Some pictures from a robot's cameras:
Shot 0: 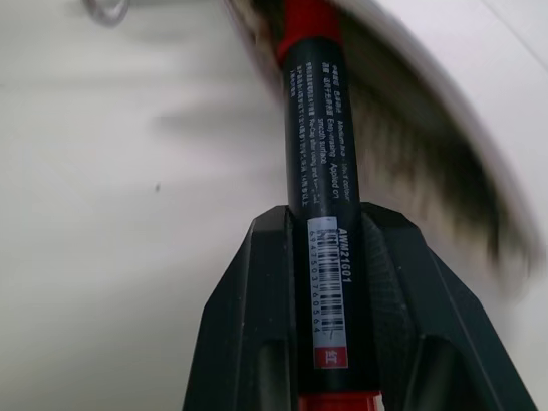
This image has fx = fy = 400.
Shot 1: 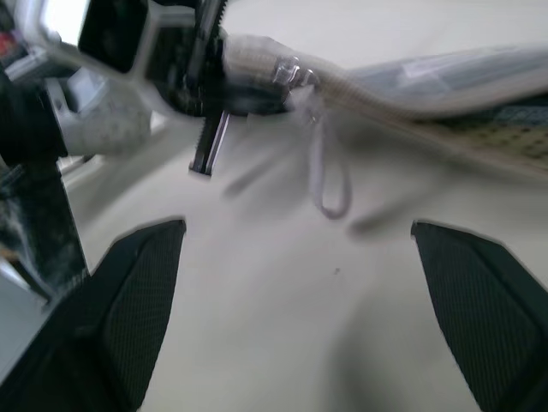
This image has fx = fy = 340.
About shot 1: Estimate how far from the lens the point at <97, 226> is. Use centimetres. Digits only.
26.6

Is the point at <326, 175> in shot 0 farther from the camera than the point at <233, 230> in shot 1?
no

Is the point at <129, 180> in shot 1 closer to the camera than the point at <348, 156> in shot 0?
no

